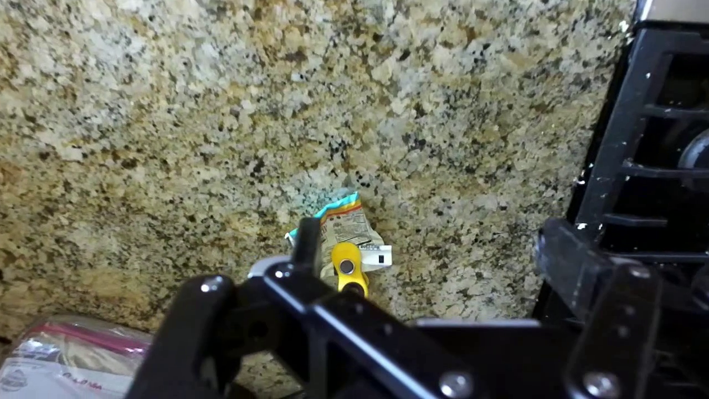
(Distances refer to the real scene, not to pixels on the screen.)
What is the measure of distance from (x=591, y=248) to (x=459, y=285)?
376 millimetres

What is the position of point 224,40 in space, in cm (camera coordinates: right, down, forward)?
(-11.7, -14.1, 35.7)

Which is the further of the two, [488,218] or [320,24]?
[488,218]

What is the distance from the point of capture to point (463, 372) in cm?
7.0

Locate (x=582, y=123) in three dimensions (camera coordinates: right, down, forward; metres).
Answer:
(0.225, -0.077, 0.407)

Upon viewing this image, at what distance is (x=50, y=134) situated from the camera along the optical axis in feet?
1.27

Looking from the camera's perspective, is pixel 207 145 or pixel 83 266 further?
pixel 83 266

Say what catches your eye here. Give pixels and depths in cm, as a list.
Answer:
- yellow gadget [349, 269]: 44.7 cm
- paper [347, 226]: 44.3 cm
- counter [183, 144]: 39.8 cm

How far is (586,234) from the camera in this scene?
1.459 feet

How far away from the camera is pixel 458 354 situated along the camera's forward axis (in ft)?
0.27

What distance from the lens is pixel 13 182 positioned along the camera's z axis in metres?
0.41

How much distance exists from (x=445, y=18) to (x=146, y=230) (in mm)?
371

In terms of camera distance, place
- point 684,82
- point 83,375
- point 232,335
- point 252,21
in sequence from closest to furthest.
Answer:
point 232,335, point 252,21, point 684,82, point 83,375

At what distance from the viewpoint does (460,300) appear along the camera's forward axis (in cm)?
50.5

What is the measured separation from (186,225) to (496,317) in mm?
392

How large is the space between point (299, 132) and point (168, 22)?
0.475 feet

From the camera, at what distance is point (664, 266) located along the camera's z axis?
46.4cm

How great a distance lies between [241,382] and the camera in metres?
0.55
